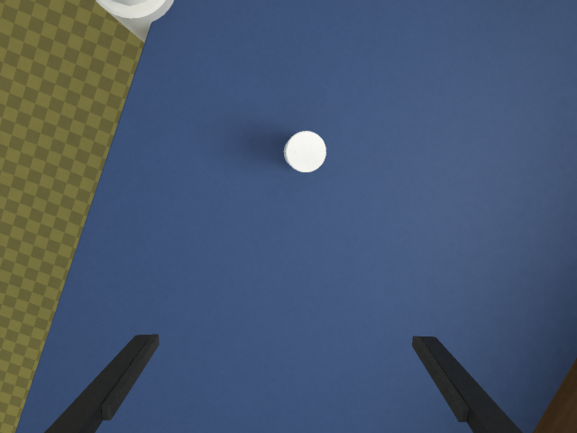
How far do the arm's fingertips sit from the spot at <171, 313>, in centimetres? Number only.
35.7
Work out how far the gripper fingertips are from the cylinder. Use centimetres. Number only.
23.7
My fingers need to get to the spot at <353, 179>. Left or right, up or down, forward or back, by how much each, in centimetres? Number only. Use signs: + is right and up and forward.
+7.9, +2.5, +30.8
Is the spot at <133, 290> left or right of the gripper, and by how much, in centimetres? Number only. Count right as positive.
-18.6
